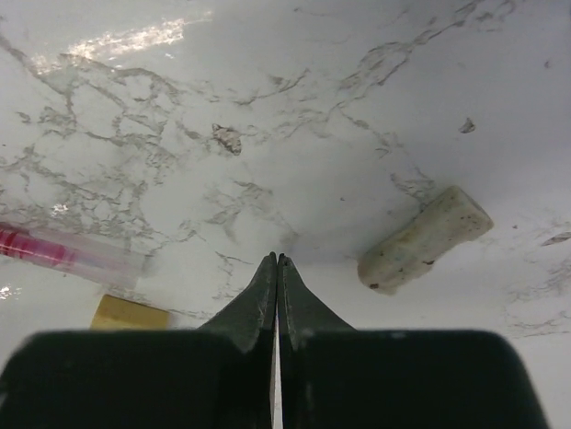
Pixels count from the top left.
Q1. What is the distance between the camera and the red pen seen at column 53, row 250?
A1. 140 millimeters

Q2. Is the tan block seen at column 127, row 313 at less than 100 millimeters from the camera?
A2. nope

Q3. How far into the scene is the surface at column 410, row 244, counting from the camera?
A3. 143 millimeters

Q4. Does the camera see the surface at column 446, row 309 from a shorter distance than the surface at column 366, row 100?
A4. nope

Q5. Depth estimate for the whitish eraser seen at column 426, row 238, please.
A5. 141 millimeters

